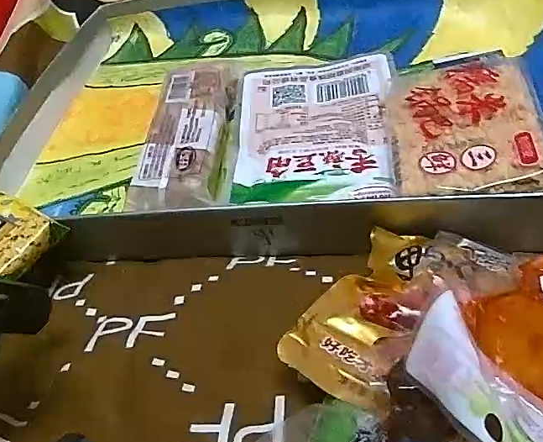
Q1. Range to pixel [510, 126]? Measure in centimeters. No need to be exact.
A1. Approx. 27 centimeters.

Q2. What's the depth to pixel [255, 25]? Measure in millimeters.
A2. Approx. 459 millimeters.

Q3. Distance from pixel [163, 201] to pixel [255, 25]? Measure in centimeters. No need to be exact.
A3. Approx. 22 centimeters.

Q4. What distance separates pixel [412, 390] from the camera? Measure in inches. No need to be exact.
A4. Approx. 7 inches.

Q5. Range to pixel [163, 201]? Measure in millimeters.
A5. Approx. 286 millimeters.

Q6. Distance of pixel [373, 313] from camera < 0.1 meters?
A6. No.

